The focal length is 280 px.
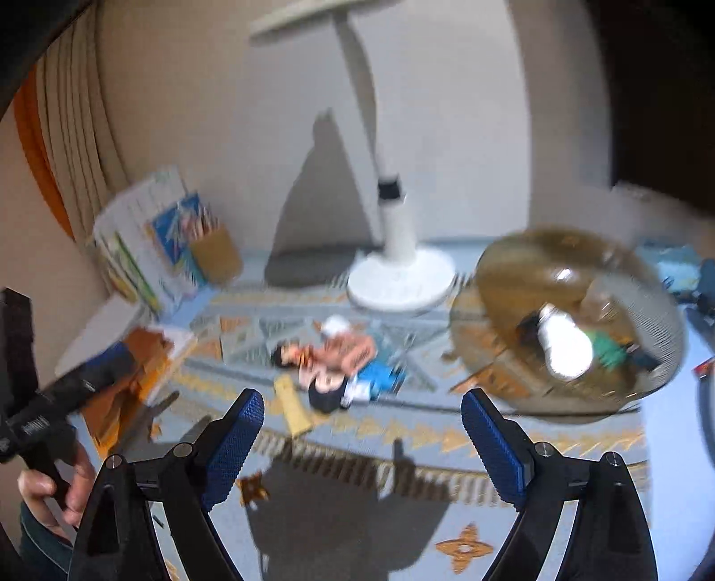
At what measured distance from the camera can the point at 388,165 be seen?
0.33 meters

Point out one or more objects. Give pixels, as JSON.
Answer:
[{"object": "wire basket", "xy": [576, 322]}]

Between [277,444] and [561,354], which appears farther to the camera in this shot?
[277,444]

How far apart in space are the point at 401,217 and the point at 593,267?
11.33 inches

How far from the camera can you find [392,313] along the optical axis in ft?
1.16

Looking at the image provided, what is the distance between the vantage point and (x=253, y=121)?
38.3cm

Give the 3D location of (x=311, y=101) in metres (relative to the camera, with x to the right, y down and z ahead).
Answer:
(-0.077, -0.343, 0.339)

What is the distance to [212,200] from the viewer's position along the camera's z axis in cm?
53.6

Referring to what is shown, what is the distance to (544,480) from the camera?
0.177 ft

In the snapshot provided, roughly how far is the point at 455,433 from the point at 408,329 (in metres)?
0.15

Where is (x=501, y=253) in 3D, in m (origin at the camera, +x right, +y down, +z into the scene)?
(0.177, -0.078, 0.306)

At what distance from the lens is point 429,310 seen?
350 mm

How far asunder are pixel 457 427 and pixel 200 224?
1.881 feet

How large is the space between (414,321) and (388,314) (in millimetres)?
37

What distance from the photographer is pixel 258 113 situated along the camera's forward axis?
1.214 feet

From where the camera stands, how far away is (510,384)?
24.3cm

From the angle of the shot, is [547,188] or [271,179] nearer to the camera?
[547,188]

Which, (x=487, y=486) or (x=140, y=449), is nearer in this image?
(x=487, y=486)
